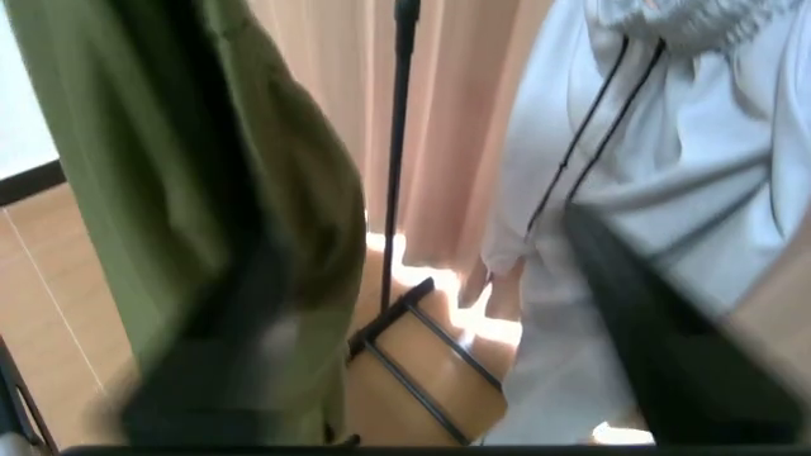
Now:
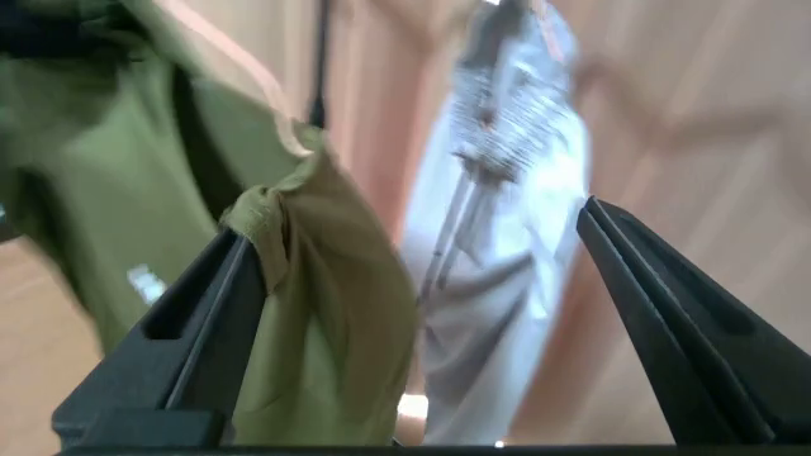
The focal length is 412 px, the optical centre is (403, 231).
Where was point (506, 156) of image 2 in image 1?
[723, 10]
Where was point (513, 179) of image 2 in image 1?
[728, 46]
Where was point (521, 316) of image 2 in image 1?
[726, 240]
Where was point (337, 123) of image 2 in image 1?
[425, 19]
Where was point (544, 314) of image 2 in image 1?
[776, 239]
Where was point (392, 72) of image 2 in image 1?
out of view
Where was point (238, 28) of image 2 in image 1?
out of view
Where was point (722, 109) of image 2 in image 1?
out of view
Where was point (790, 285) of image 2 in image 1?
out of view
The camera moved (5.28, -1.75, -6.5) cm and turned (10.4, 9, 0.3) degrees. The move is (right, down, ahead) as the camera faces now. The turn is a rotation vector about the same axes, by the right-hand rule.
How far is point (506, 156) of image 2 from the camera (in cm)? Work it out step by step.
Match in image 1: (723, 10)
Lens distortion: small
Corrected for the turn = (723, 10) rotated by (-10.4, -9, -0.3) degrees = (612, 113)
Shift in x = 612 - 506 = 106 px
Pixels from centre = 612 - 403 = 209 px
Depth = (focal length * move right - pixels from centre * move ahead) / shift = (412 * 5.28 - 209 * (-6.5)) / 106 = (2175.36 - (-1358.5)) / 106 = 3533.86 / 106 = 33.3 cm
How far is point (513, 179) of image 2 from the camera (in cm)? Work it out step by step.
Match in image 1: (728, 46)
Lens distortion: small
Corrected for the turn = (728, 46) rotated by (-10.4, -9, -0.3) degrees = (619, 142)
Shift in x = 619 - 513 = 106 px
Pixels from centre = 619 - 403 = 216 px
Depth = (focal length * move right - pixels from centre * move ahead) / shift = (412 * 5.28 - 216 * (-6.5)) / 106 = (2175.36 - (-1404)) / 106 = 3579.36 / 106 = 33.8 cm
